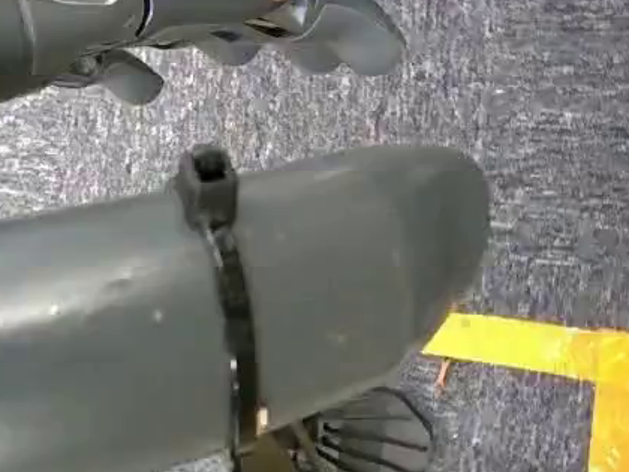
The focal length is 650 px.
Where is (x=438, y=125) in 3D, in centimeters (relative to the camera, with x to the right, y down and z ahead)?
(10.9, -10.0, 60.3)

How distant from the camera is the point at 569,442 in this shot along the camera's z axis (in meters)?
0.567

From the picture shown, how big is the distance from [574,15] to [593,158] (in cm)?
12.1

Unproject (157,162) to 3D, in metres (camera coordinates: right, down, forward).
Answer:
(-0.170, -0.079, 0.688)

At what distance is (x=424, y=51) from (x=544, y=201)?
0.170 m

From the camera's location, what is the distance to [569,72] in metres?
0.572

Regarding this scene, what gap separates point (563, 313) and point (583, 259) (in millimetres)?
47

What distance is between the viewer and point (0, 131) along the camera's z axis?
0.753m

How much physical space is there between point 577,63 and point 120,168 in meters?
0.457

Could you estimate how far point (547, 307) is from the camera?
574mm

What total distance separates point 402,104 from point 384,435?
302 millimetres

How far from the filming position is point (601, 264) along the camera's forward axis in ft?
1.844

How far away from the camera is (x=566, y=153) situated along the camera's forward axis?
0.571 meters

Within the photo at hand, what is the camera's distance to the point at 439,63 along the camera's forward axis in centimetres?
60.3

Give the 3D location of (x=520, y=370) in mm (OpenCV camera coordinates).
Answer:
(171, 114, 579)

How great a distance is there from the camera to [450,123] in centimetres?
60.0

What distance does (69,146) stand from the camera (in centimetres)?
72.4
